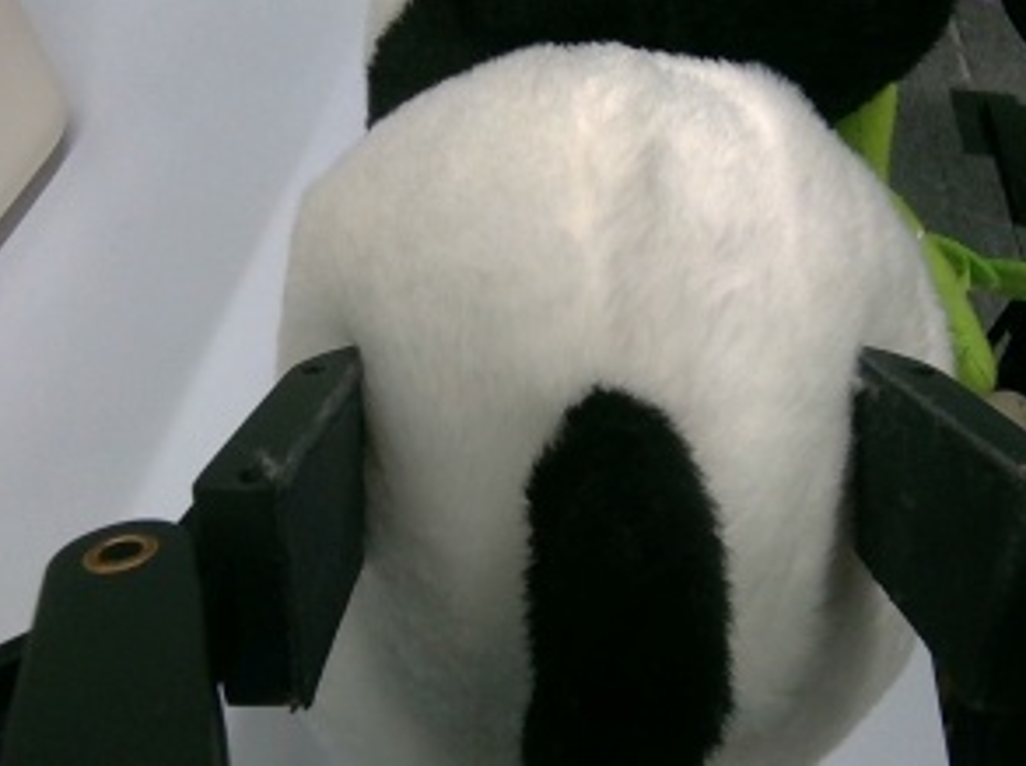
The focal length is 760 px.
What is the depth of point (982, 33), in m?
1.470
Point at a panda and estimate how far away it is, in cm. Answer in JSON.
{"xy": [607, 264], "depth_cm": 7.7}
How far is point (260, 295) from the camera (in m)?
0.245
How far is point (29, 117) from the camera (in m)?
0.257
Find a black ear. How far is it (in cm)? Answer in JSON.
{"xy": [628, 592], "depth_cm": 7.3}
